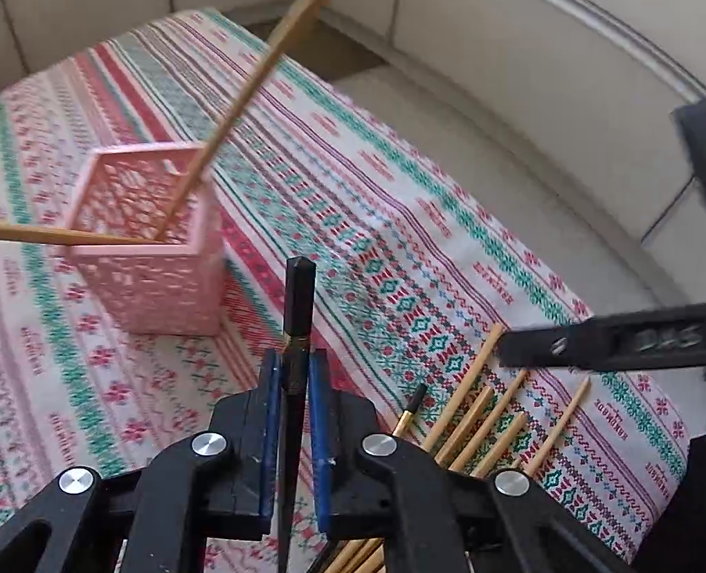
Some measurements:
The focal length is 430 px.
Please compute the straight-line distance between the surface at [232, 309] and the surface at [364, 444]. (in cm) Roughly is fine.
21 cm
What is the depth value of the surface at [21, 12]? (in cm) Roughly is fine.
55 cm
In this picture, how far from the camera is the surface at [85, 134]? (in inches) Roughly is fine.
13 in
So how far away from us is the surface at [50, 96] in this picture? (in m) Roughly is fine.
0.35 m
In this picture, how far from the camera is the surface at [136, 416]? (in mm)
226 mm
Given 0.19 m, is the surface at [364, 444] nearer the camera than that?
yes
